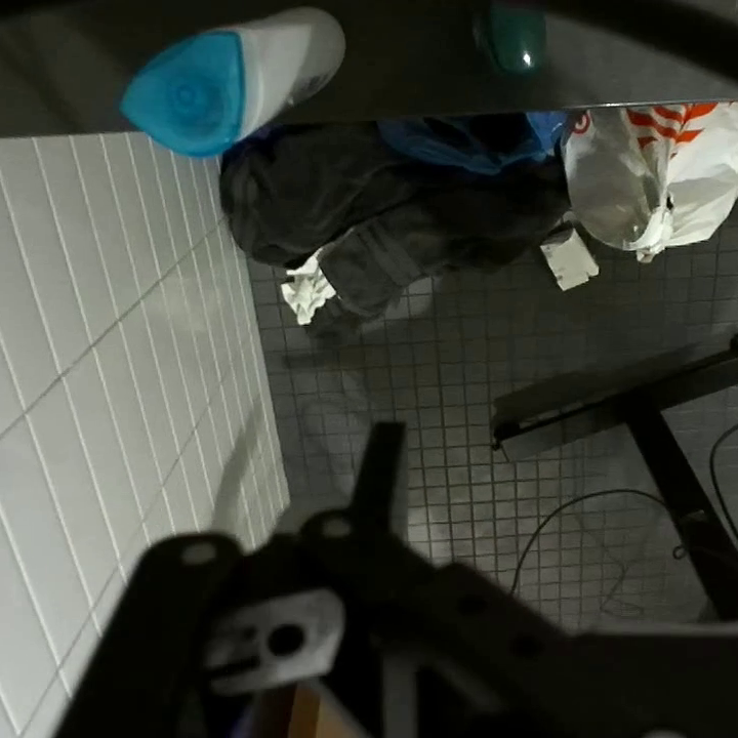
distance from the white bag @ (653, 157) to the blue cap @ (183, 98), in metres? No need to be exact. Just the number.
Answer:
1.02
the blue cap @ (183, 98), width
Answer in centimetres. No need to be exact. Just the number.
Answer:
4
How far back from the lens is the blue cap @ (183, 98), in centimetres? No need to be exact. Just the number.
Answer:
26
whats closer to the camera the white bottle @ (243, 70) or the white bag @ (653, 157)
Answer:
white bottle
